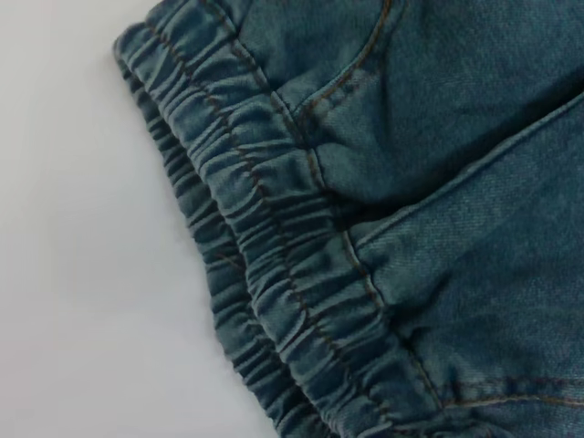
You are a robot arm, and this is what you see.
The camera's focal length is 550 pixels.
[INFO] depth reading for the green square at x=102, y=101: not in this picture
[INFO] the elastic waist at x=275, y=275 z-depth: 0.215 metres
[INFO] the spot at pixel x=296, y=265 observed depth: 0.215 metres
